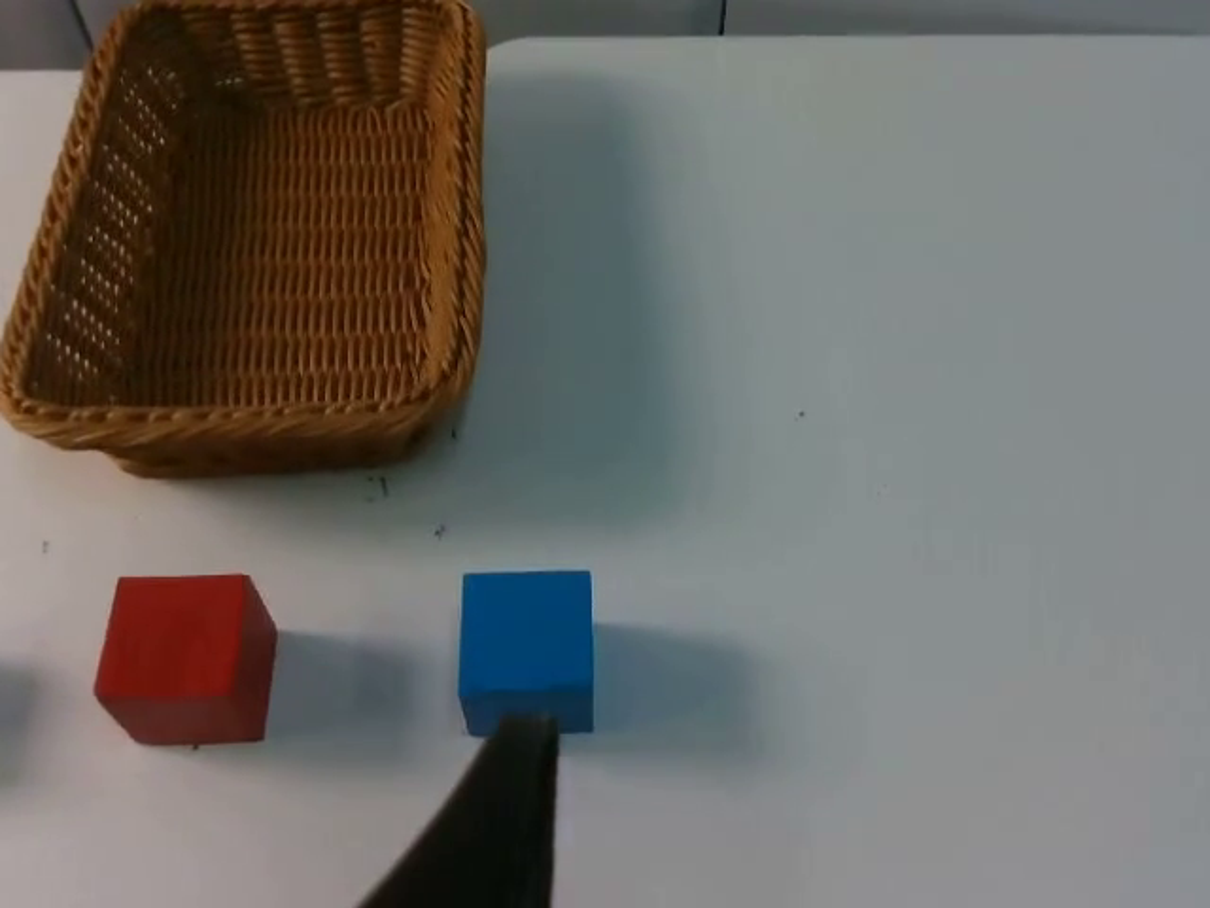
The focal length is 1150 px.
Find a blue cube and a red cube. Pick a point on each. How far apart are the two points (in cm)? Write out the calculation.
Blue cube: pixel (526, 623), depth ≈ 43.8 cm
Red cube: pixel (191, 642), depth ≈ 43.2 cm
Difference across the image ≈ 12.4 cm
Depth difference = 43.8 - 43.2 = 0.6 cm
Distance = √(difference across the image² + depth difference²) = √(12.4² + 0.6²) = 12.4 cm
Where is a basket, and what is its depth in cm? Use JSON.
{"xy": [250, 297], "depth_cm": 58.9}
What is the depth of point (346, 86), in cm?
66.6
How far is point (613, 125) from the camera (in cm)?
67.1
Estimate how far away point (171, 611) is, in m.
0.439
